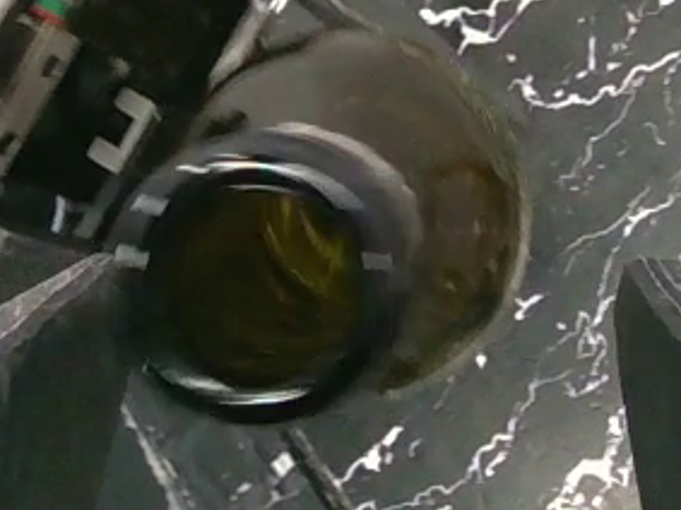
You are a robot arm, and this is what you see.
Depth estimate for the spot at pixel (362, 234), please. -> 165 millimetres.
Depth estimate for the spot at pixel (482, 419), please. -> 504 millimetres.
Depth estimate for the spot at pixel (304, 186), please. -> 167 millimetres.
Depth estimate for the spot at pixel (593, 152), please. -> 495 millimetres.
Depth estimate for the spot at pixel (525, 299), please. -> 501 millimetres.
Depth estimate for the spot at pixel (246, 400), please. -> 174 millimetres.
